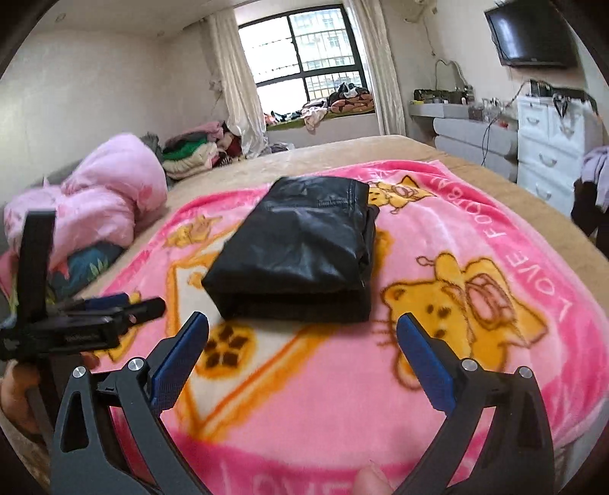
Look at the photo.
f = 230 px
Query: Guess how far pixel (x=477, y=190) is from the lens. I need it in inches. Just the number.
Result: 16.1
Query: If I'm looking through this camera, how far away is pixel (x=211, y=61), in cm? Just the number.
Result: 213.2
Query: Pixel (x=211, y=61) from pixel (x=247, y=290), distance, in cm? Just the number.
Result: 332.0
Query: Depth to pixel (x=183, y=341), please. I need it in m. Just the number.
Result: 0.087
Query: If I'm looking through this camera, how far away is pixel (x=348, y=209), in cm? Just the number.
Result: 32.6
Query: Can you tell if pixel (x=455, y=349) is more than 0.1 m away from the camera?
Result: yes
